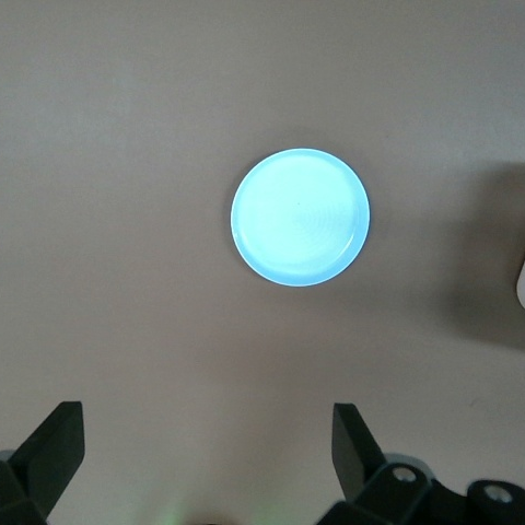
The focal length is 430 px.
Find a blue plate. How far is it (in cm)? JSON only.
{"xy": [300, 212], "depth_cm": 58.0}
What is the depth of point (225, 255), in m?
0.603
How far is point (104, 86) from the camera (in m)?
0.558
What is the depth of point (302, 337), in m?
0.626
